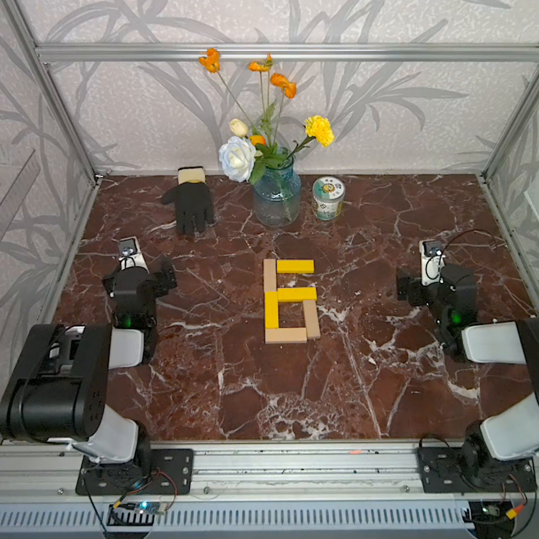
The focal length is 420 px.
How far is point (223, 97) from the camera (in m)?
1.078
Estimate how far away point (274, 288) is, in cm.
98.1
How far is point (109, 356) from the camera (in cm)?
51.4
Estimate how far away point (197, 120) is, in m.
1.136
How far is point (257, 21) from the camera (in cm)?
92.8
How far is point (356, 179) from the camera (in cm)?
122.6
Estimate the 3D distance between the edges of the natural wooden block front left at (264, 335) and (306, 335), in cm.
9.2
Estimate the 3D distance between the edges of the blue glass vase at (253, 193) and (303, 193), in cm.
12.7
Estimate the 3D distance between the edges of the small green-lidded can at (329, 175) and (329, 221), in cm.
12.2
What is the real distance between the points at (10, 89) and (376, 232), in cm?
92.2
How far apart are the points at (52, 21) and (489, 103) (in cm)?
107.8
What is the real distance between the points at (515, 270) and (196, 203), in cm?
84.1
